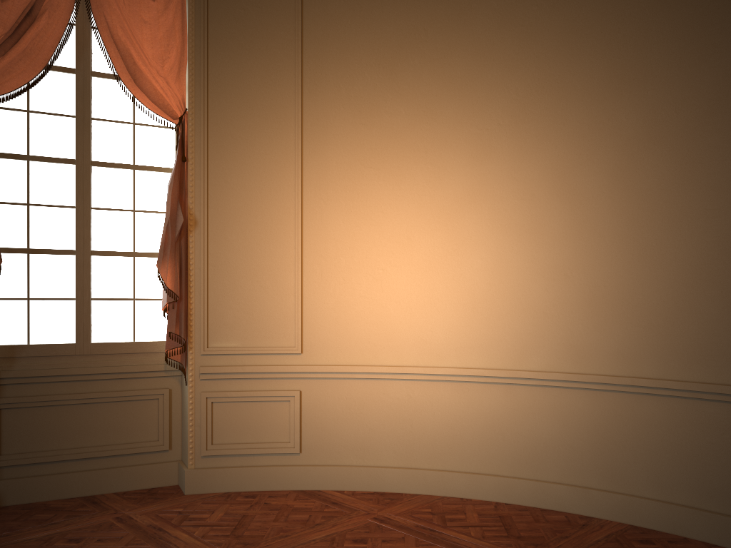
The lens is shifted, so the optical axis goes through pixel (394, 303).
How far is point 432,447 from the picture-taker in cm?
441

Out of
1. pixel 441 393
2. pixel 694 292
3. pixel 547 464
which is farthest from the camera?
pixel 441 393

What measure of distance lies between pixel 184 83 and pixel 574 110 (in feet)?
8.73

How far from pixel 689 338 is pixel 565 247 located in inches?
36.4

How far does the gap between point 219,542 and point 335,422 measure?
1.24 metres

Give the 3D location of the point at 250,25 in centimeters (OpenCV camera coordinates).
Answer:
(-103, -197, 449)

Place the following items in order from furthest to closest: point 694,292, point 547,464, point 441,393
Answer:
point 441,393 → point 547,464 → point 694,292

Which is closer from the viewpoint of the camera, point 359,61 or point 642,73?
point 642,73

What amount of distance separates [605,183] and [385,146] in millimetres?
1527

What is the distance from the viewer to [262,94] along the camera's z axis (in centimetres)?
450

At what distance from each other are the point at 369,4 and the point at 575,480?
3.54 m

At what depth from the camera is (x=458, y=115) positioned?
4354 millimetres

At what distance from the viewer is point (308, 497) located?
14.2 feet

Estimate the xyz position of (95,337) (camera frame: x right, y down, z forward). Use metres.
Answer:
(-2.08, 0.24, 4.40)

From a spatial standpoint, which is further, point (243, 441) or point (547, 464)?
point (243, 441)

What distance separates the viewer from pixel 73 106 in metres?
4.34

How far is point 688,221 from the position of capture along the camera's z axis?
11.9 feet

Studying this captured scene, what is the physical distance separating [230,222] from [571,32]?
2.60 metres

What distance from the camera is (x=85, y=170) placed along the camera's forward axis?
14.3 ft

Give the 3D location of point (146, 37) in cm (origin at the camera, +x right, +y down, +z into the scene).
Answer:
(-171, -183, 436)

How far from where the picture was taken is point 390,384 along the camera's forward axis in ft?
14.7

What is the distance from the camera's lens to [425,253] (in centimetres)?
442
